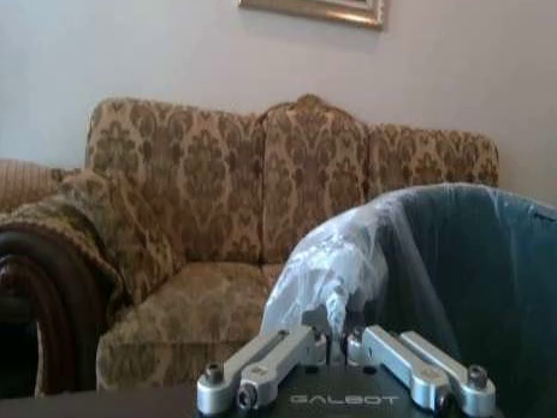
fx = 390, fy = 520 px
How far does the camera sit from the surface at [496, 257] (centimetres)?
It's about 27.4 cm away.
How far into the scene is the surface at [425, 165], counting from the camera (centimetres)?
It's roughly 195.3 cm from the lens.
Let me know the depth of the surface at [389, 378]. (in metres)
0.161 m or so.
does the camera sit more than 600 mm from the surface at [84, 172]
yes
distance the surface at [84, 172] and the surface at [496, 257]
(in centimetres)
Somewhere around 127.0 cm.
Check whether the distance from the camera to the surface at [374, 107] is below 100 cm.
no
